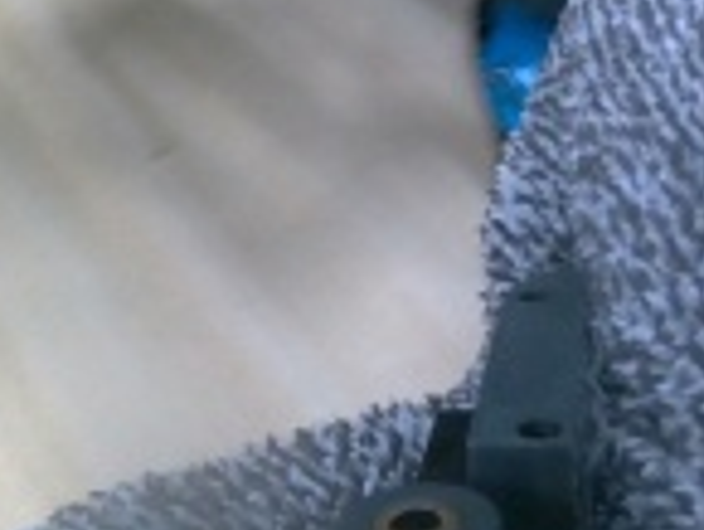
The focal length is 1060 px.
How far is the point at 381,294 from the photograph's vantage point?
18.5 cm

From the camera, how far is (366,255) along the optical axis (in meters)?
0.191

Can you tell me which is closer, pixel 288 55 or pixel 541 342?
pixel 541 342

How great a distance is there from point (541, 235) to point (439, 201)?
0.322 ft

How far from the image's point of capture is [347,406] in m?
0.174

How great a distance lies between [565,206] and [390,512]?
3.5 centimetres

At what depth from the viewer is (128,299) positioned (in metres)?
0.206

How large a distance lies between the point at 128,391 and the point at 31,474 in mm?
20

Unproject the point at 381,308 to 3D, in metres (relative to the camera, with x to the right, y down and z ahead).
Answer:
(0.006, 0.007, 0.183)

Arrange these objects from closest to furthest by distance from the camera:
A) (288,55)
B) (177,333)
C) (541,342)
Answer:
(541,342)
(177,333)
(288,55)

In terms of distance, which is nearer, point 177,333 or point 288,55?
point 177,333

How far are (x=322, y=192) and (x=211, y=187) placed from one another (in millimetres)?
24

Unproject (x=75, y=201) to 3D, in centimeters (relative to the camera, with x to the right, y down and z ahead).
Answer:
(-5.2, -1.2, 22.6)

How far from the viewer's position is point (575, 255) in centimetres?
8.8

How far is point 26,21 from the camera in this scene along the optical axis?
0.883 feet

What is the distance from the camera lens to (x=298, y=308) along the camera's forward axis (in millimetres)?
190

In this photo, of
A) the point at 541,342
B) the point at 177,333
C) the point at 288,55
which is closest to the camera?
the point at 541,342

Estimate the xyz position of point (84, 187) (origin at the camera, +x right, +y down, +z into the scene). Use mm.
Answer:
(-50, -15, 228)

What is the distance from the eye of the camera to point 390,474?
0.102 m

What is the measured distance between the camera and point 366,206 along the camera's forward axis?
198 millimetres

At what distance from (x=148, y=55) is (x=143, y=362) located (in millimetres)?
80

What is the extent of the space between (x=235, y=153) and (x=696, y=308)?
5.99 inches
